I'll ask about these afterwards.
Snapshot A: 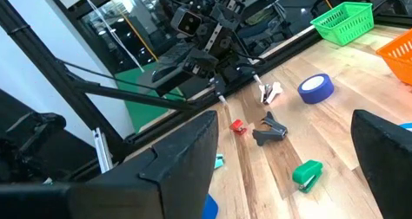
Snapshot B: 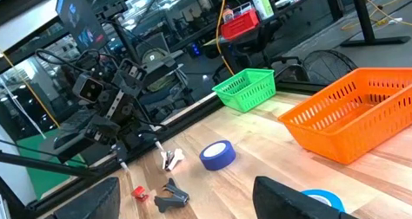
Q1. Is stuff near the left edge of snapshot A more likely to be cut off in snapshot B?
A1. yes

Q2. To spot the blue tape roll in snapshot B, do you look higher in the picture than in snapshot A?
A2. no

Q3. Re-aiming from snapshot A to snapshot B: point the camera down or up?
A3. up

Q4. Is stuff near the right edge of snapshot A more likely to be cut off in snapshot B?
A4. no

